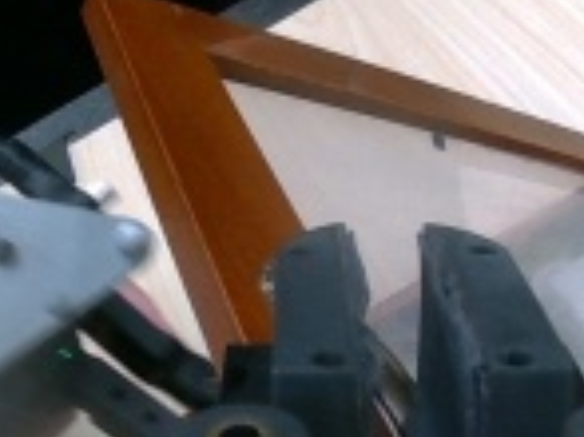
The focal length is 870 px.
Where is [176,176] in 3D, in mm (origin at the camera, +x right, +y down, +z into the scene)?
(-22, -8, 170)

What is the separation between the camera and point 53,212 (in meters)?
0.163

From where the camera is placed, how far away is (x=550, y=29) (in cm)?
44.0

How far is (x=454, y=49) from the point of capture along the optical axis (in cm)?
45.9

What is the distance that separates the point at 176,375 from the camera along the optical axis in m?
0.220

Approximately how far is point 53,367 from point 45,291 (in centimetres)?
5.4

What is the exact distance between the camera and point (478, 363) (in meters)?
0.078

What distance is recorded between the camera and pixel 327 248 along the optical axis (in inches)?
4.29

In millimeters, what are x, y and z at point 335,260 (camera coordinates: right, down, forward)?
(5, 5, 104)

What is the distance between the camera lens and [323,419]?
3.08 inches

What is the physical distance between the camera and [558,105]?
40.6cm

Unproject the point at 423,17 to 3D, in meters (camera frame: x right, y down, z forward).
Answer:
(0.074, -0.112, 0.487)

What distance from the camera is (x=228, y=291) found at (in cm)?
14.6

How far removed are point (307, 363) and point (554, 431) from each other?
2.3 centimetres
